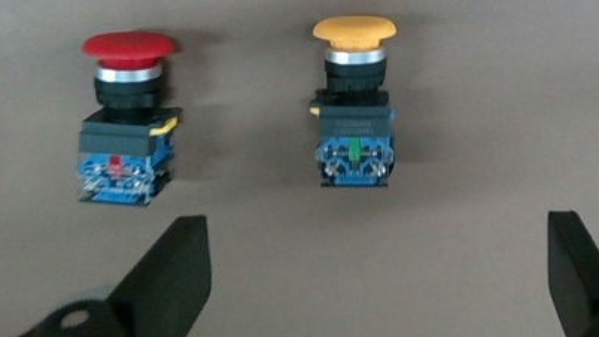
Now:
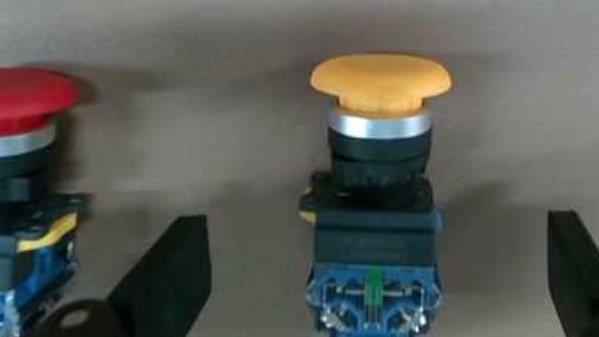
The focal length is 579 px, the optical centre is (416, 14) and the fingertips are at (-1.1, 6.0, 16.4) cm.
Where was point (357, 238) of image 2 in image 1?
[343, 122]
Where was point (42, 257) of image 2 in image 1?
[160, 141]
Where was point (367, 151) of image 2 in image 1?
[347, 71]
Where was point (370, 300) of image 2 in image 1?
[352, 158]
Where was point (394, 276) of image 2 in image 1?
[365, 143]
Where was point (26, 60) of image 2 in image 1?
[137, 26]
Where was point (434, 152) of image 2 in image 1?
[390, 74]
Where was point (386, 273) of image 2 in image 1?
[361, 141]
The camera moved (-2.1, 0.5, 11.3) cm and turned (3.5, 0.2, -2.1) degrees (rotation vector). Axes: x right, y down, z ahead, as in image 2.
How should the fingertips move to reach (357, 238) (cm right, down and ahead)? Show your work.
Same point in image 1: (343, 122)
Lens distortion: small
Without the rotation = (343, 122) rotated by (-3.5, -0.2, 2.1) degrees = (335, 156)
Disparity in y = 156 - 238 = -82 px
Pixels from centre = 156 - 14 = 142 px
Depth = (focal length · move down - pixels from centre · move ahead) / disparity = (579 · 0.5 - 142 · 11.3) / (-82) = (289.5 - 1604.6) / (-82) = -1315.1 / (-82) = 16.0 cm
Right of the camera = (x - centre x) · depth / focal length = (357 - 416) · 16.0 / 579 = -1.6 cm
Down from the camera = (y - centre y) · depth / focal length = (238 - 14) · 16.0 / 579 = 6.2 cm
From the fingertips = (right, down, depth) - fingertips = (-1.6, 6.2, 16.0) - (-1.1, 6.0, 16.4) = (-0.5, 0.2, -0.4) cm
Between the fingers? yes
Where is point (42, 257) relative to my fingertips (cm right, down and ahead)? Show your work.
Same point in image 1: (160, 141)
Lens distortion: small
Without the rotation = (160, 141) rotated by (-3.5, -0.2, 2.1) degrees = (149, 169)
Disparity in x = 149 - 42 = 107 px
Pixels from centre = 149 - 416 = -267 px
Depth = (focal length · move right - pixels from centre · move ahead) / disparity = (579 · (-2.1) - (-267) · 11.3) / 107 = (-1215.9 - (-3017.1)) / 107 = 1801.2 / 107 = 16.8 cm
Right of the camera ≈ -11.0 cm
Down from the camera ≈ 7.1 cm
From the fingertips = (right, down, depth) - fingertips = (-11.0, 7.1, 16.8) - (-1.1, 6.0, 16.4) = (-9.9, 1.1, 0.4) cm
Between the fingers? no
